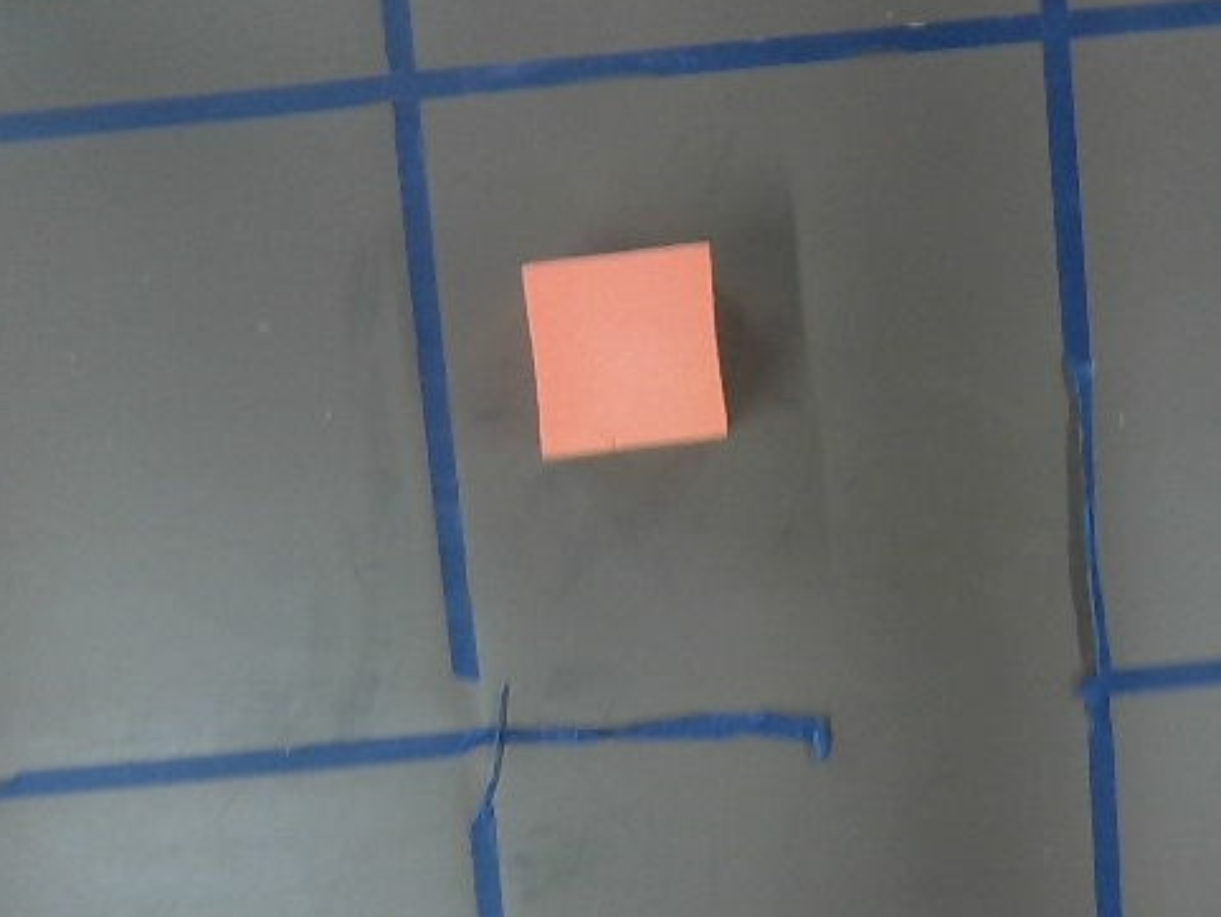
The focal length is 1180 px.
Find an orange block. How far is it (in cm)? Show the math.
Location: (624, 333)
Edges: (615, 254), (636, 448)
Apparent span = sqrt((636 - 615)^2 + (448 - 254)^2) = 195 px
Actual span: about 6.2 cm
Depth = focal length * actual span / apparent span = 1180 * 6.2 / 195 = 37.5 cm
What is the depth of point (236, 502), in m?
0.44
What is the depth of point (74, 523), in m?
0.44
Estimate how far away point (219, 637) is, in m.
0.44
